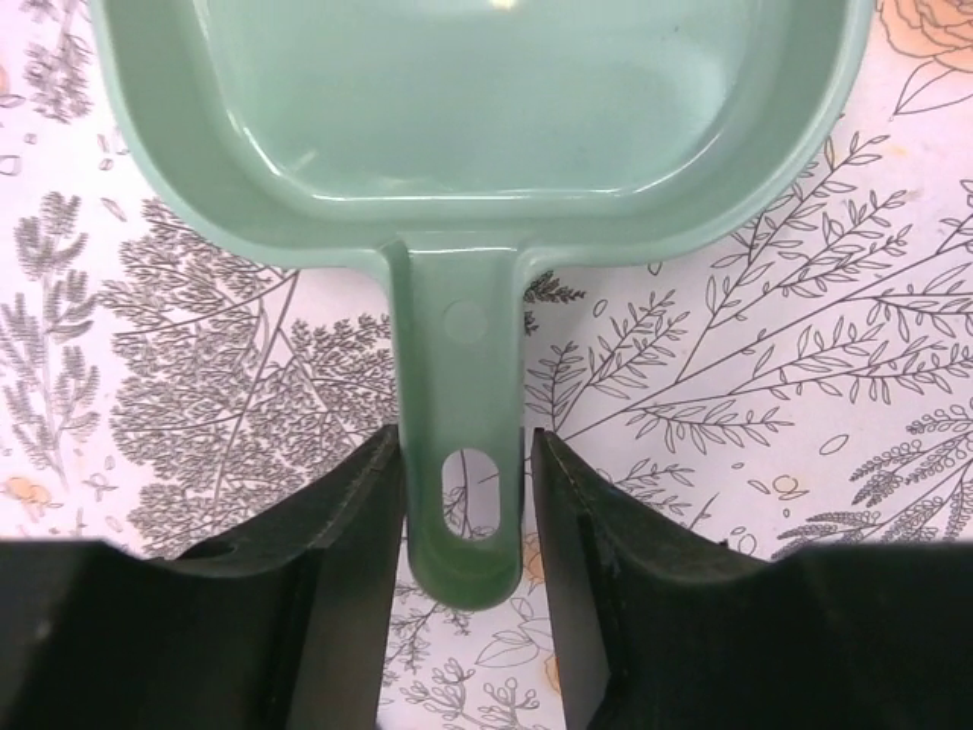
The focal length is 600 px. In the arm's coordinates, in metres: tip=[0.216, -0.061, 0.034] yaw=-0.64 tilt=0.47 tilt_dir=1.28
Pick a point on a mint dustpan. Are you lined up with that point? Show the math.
Mint dustpan: pixel (447, 148)
Going straight down, the gripper lands at: (482, 404)
Error right in the image ≈ -0.007 m
Error up in the image ≈ 0.068 m
Image right, in the arm's axes = (cos(yaw), sin(yaw)) = (cos(-0.64), sin(-0.64)) = (0.802, -0.597)
Image up, in the arm's axes = (-sin(yaw), cos(yaw)) = (0.597, 0.802)
Move = error right × image right + error up × image up = -0.007 × (0.802, -0.597) + 0.068 × (0.597, 0.802) = (0.035, 0.059) m
Goal = tip + move = (0.216, -0.061) + (0.035, 0.059) = (0.251, -0.002) m
Length of the move = √(0.035² + 0.059²) = 0.069 m
Lined up (within 0.02 m)? 0.069 ≥ 0.02, so no
